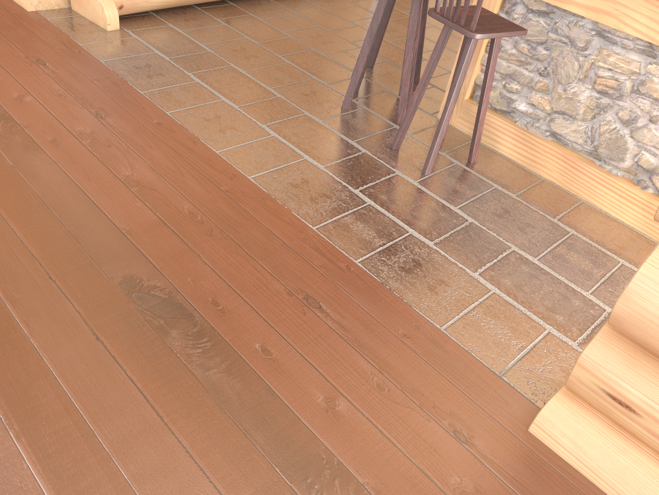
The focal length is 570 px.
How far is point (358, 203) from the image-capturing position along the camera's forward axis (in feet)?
10.1

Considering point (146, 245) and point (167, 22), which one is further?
point (167, 22)

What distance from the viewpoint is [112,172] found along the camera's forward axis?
9.62ft

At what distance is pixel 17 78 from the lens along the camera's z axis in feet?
11.6

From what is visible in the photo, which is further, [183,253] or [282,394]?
[183,253]

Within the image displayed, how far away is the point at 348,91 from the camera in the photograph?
3.85 metres

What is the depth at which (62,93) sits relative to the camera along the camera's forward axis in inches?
136

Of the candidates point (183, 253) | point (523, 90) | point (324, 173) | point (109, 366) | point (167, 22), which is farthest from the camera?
point (167, 22)

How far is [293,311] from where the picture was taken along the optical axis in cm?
239

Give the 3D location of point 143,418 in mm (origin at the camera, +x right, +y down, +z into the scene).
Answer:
(-621, 569, 1902)

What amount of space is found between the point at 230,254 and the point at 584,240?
194 cm

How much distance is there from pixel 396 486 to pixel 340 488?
19cm

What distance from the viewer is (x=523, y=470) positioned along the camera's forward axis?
1.98 metres

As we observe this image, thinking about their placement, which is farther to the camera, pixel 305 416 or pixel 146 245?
pixel 146 245

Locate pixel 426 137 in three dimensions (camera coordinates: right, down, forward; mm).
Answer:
(645, -731, 3801)

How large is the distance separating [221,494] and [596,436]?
1.30 meters

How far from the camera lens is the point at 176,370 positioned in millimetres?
2067

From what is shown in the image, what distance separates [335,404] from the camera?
2.07 m

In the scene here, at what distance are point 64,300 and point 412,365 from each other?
4.58ft

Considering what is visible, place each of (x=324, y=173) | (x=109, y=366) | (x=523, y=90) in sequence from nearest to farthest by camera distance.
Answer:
(x=109, y=366) < (x=324, y=173) < (x=523, y=90)

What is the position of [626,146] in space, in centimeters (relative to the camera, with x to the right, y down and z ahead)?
(170, -58, 326)

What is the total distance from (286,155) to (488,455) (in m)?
2.01

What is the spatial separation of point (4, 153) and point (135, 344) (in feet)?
4.86
